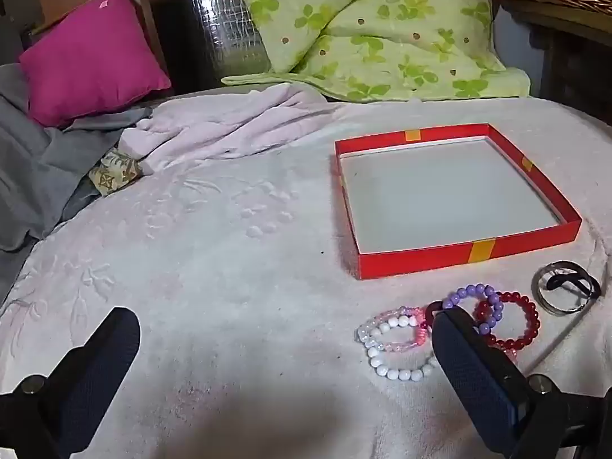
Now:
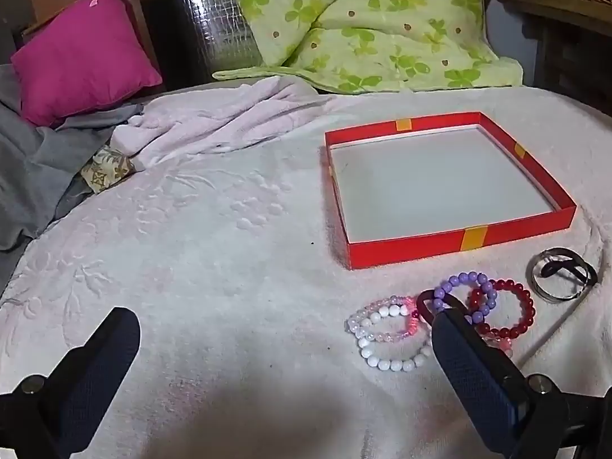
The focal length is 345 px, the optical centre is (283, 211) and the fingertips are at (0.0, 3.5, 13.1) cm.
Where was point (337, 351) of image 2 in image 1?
[346, 360]
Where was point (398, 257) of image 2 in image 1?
[407, 268]
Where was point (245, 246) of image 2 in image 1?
[254, 254]
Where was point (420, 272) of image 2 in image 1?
[428, 284]
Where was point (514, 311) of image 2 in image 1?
[519, 323]
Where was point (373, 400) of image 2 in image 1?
[381, 408]
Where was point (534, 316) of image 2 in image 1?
[539, 328]
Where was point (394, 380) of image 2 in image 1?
[402, 389]
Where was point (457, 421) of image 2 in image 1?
[462, 428]
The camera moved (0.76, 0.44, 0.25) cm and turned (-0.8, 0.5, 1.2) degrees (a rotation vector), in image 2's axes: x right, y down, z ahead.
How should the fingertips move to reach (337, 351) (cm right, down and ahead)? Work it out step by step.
Same point in image 1: (346, 360)
Lens distortion: too large to triangulate
Estimated depth ≈ 25.6 cm
Right of the camera ≈ 4.3 cm
Down from the camera ≈ 11.1 cm
From the fingertips = (right, down, depth) − fingertips = (4.3, 11.1, 25.6) − (0.0, 3.5, 13.1) = (4.3, 7.6, 12.5) cm
If I closed now, would that point be between the fingertips? no
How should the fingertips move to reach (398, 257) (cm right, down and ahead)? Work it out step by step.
Same point in image 1: (407, 268)
Lens distortion: small
Without the rotation = (407, 268) rotated by (0.8, -0.5, -1.2) degrees = (404, 260)
Parallax in x = 404 − 398 = 6 px, too small to triangulate
Estimated depth ≈ 30.9 cm
Right of the camera ≈ 10.9 cm
Down from the camera ≈ 4.3 cm
From the fingertips = (right, down, depth) − fingertips = (10.9, 4.3, 30.9) − (0.0, 3.5, 13.1) = (10.9, 0.8, 17.8) cm
If I closed now, would that point be between the fingertips? no
